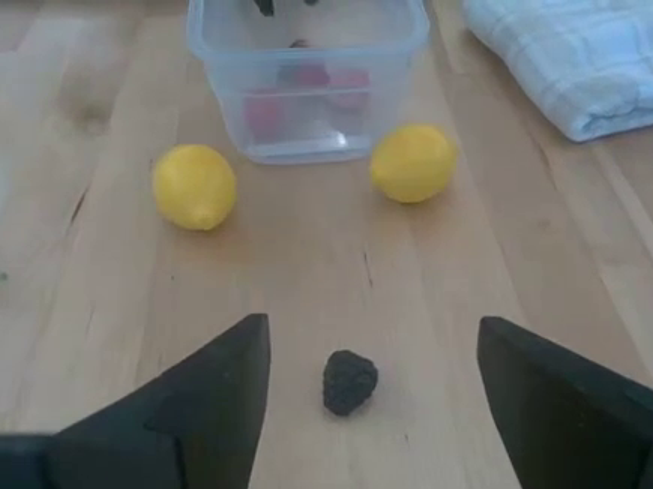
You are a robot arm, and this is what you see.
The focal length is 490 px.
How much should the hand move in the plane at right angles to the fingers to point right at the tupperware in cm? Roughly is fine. Slide 2cm left and 6cm up.
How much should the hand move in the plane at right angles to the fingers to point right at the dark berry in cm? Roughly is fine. Slide 0cm left and 6cm down.
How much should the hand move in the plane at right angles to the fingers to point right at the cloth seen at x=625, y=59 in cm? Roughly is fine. Slide 18cm right and 7cm up.
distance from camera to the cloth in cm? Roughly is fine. That's 31cm.
